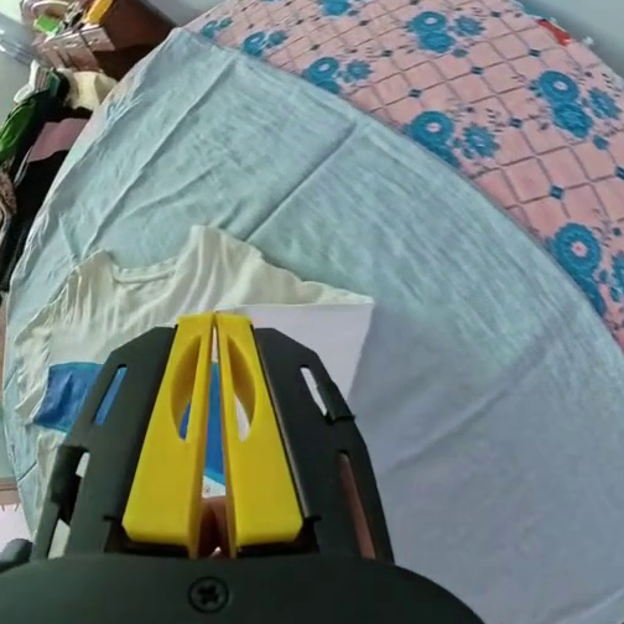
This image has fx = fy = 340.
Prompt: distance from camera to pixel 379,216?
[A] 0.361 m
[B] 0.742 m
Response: A

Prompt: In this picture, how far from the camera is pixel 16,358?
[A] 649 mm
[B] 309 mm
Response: A

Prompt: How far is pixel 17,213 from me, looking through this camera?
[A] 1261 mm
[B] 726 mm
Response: A

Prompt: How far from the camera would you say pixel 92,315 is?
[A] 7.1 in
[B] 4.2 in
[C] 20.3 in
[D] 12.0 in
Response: C

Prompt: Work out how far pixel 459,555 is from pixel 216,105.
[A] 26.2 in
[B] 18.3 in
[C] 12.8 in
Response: A

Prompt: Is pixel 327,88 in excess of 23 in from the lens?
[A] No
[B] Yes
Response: A

